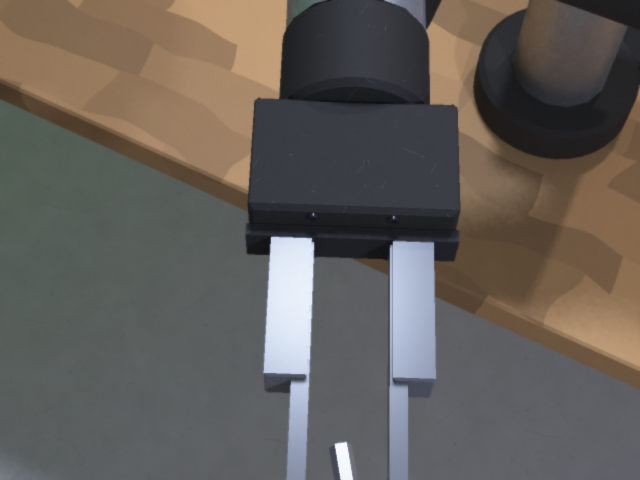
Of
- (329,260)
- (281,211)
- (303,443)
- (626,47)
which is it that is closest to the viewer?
(303,443)

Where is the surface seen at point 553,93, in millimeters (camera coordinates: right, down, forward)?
(158, -99, 832)

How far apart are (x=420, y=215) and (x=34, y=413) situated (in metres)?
1.002

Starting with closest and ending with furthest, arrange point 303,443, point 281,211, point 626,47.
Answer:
point 303,443 < point 281,211 < point 626,47

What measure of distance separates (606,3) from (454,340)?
795 millimetres

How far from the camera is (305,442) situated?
482 mm

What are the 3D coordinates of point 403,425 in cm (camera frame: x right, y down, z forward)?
(3.3, 7.3, 48.6)

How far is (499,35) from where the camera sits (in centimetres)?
86.9

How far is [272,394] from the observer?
4.716ft

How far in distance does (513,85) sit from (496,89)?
0.041ft

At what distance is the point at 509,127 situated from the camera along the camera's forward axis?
0.848 meters

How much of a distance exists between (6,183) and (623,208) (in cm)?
93.5

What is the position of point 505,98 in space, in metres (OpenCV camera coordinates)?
(0.128, -0.097, 0.845)

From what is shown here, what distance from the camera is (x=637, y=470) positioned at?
140.6 cm

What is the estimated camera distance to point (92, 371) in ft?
4.742

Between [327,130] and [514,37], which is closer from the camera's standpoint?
[327,130]

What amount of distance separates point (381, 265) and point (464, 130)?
0.117 metres

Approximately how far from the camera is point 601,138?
84.8 centimetres

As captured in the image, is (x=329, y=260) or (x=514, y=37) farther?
(x=329, y=260)

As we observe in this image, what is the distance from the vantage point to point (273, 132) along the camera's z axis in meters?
0.530

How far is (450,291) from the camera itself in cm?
82.8

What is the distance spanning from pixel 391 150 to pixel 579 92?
34.2cm

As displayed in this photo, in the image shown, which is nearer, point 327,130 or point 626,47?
point 327,130
